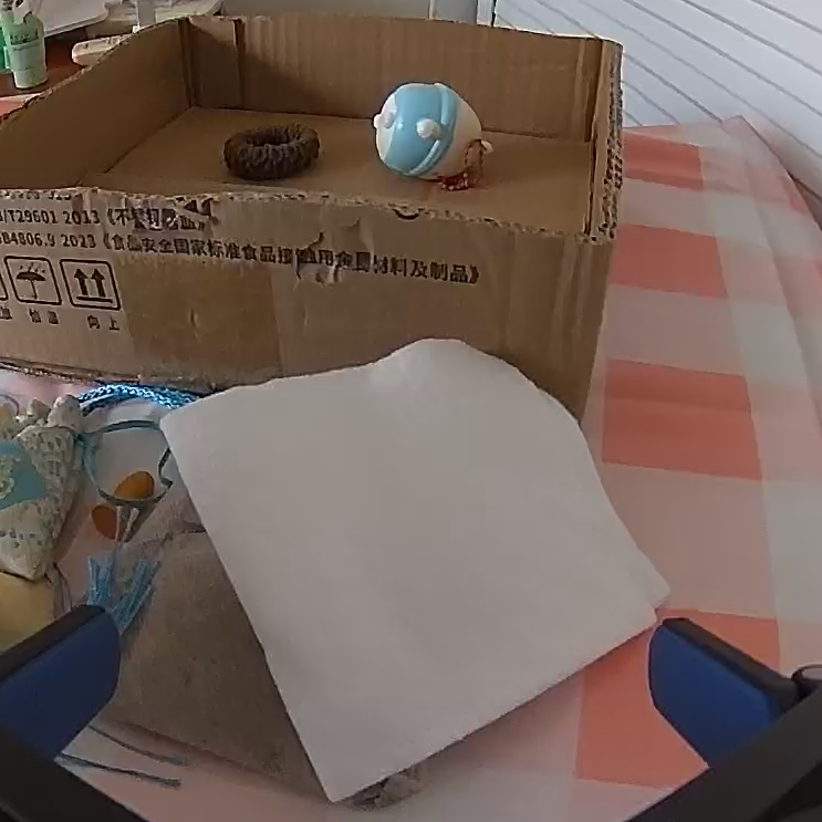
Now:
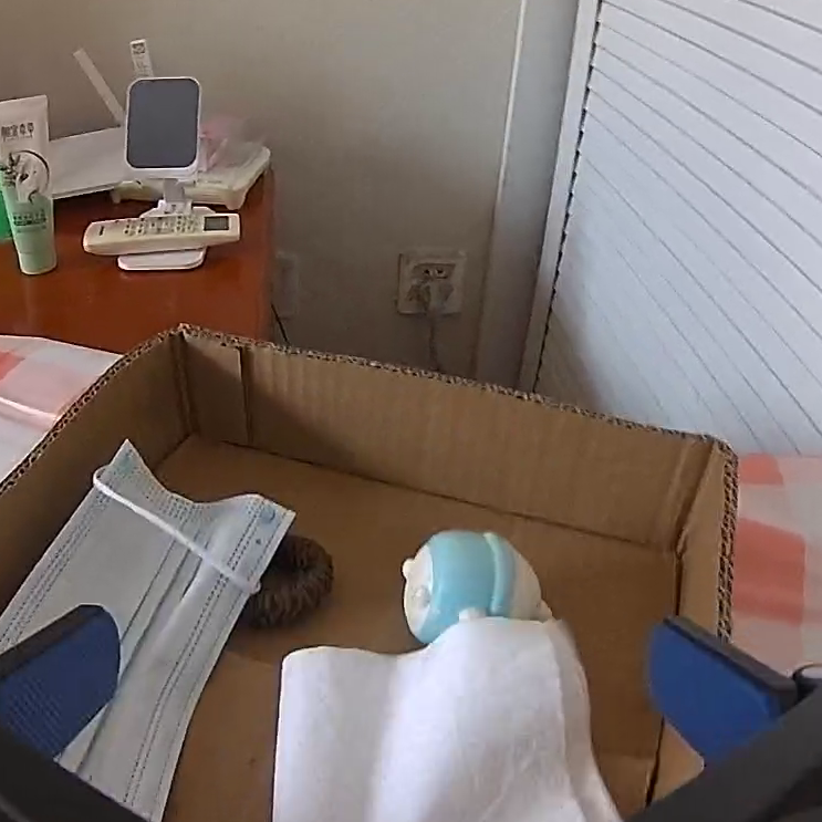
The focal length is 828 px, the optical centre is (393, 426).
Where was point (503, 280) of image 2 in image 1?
hidden
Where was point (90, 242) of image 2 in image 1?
[77, 54]
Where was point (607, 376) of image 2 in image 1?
hidden
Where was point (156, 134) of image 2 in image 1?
out of view
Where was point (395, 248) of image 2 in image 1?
hidden
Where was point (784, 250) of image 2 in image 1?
out of view
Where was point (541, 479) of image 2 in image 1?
[474, 88]
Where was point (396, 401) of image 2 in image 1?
[357, 40]
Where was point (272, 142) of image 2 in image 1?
out of view
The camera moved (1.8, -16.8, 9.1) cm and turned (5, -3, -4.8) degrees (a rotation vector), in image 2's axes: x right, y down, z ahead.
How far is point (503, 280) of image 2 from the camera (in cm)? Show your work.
Match in image 1: hidden, so can't triangulate
Depth ≈ 103.4 cm
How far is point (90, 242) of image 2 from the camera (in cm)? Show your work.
Match in image 1: (77, 54)
Lens distortion: too large to triangulate
Depth ≈ 65.8 cm
